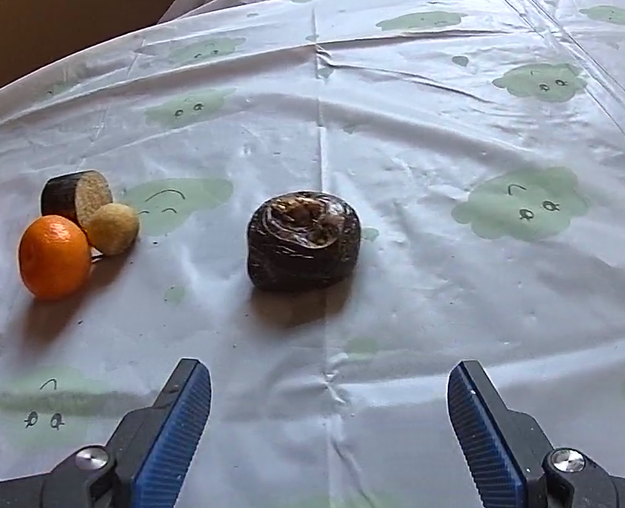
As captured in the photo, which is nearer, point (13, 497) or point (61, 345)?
point (13, 497)

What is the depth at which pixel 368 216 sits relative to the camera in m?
0.206

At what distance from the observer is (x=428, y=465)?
0.426 ft

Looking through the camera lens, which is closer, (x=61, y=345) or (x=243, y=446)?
(x=243, y=446)

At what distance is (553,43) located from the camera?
283 millimetres

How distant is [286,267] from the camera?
0.174m

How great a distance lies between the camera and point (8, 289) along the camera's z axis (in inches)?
8.64

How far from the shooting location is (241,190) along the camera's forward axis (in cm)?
23.5

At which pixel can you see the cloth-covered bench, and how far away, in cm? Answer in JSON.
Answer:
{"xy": [557, 292], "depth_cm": 16.1}

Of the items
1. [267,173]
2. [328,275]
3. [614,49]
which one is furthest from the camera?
[614,49]

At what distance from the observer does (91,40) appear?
1.126 metres

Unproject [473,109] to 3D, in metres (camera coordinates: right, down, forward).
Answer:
(0.092, -0.083, 0.245)

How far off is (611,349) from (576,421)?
32mm

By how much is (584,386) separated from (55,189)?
256mm

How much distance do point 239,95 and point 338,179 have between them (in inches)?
4.65

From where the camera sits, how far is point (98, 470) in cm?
7.1

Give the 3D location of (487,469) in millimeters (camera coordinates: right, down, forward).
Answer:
(36, 44, 83)

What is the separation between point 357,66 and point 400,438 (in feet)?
0.802
